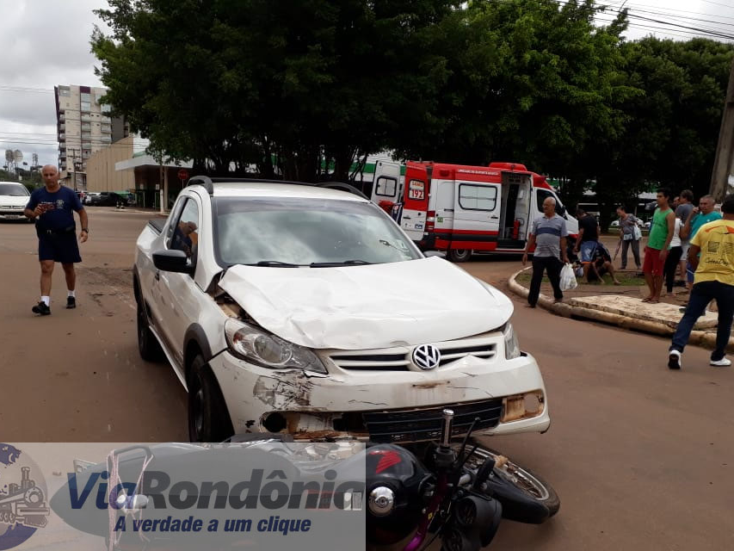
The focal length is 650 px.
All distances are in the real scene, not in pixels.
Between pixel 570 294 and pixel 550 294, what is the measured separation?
1.04ft

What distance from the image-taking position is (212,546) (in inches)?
97.6

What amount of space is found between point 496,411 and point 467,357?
32cm

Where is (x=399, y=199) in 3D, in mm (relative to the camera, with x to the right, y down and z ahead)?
(963, -2251, 19239)

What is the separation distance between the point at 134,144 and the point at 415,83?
54317 millimetres

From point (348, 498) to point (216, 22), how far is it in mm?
16743

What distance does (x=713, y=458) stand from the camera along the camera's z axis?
4.17 m

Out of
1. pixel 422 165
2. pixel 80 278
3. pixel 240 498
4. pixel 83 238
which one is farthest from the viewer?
pixel 422 165

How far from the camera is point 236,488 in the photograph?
247 centimetres

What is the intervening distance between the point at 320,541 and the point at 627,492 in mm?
1986

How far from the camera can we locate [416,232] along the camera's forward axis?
55.0 feet

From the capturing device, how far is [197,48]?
16.8m

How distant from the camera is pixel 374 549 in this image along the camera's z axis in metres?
2.88

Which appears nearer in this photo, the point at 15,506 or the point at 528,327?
the point at 15,506

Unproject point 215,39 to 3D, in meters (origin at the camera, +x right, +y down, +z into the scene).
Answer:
(-4.01, -6.24, 17.06)

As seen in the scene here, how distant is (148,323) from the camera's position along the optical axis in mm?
5569

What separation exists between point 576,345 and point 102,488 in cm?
602

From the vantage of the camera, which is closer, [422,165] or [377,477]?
[377,477]

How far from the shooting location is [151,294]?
5.21 metres

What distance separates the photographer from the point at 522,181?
18.2m

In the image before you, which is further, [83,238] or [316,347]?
[83,238]

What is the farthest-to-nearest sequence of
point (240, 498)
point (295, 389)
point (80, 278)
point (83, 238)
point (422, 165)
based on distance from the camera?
point (422, 165)
point (80, 278)
point (83, 238)
point (295, 389)
point (240, 498)

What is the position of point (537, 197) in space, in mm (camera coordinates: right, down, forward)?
(4721, -2160, 18158)
